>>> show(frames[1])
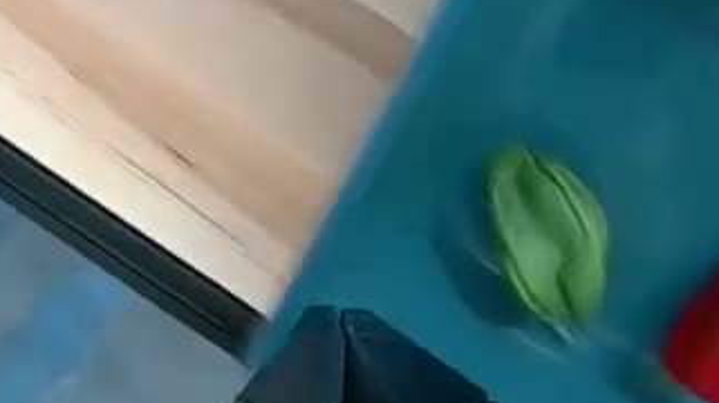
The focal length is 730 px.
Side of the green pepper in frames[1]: right.
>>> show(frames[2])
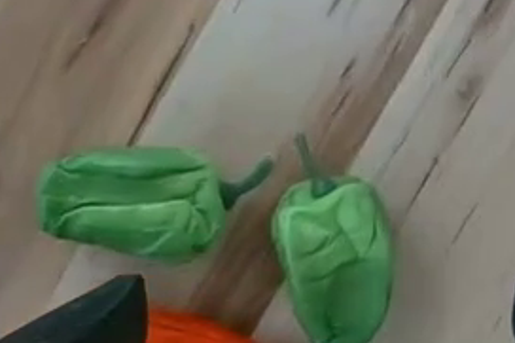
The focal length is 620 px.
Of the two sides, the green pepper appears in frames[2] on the left.
